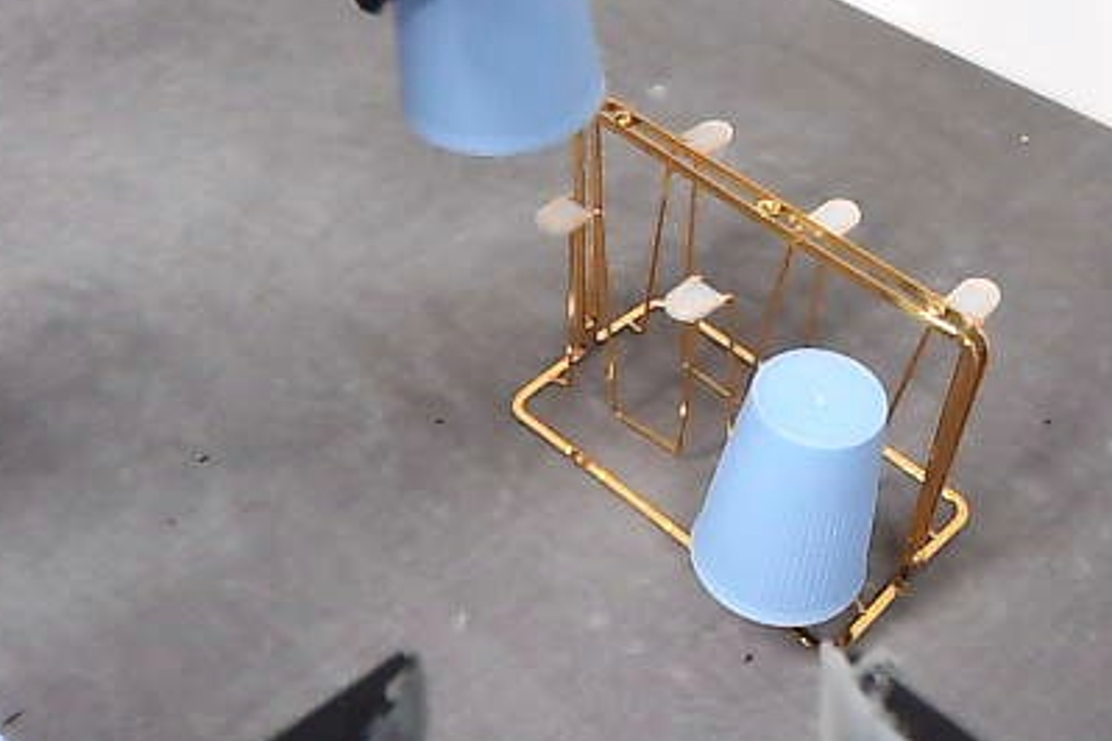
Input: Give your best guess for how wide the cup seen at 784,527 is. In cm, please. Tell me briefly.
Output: The cup seen at 784,527 measures 6.8 cm across.
